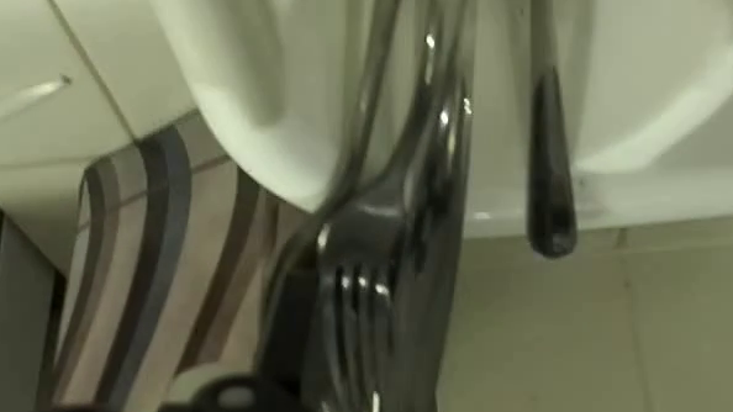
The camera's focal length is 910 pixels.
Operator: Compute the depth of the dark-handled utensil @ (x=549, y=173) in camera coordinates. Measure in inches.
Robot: Roughly 9.1 inches from the viewpoint.
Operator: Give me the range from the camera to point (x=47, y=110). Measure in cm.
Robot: Maybe 38.9 centimeters.
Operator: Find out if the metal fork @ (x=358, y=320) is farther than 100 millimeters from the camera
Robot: Yes.
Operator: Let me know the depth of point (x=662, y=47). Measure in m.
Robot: It's about 0.207 meters away.
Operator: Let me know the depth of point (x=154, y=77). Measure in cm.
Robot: It's 37.2 centimeters away.
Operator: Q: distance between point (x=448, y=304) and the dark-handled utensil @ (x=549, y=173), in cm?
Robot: ~4.5 centimeters
